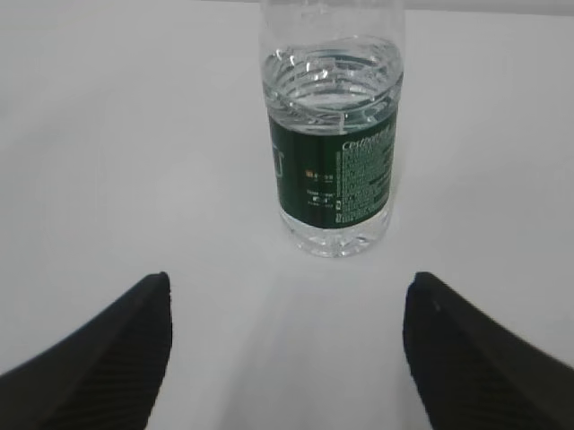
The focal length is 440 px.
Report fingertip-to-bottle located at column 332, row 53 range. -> My estimate: 3.7in.
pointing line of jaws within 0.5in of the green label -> no
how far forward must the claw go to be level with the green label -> About 3.0in.
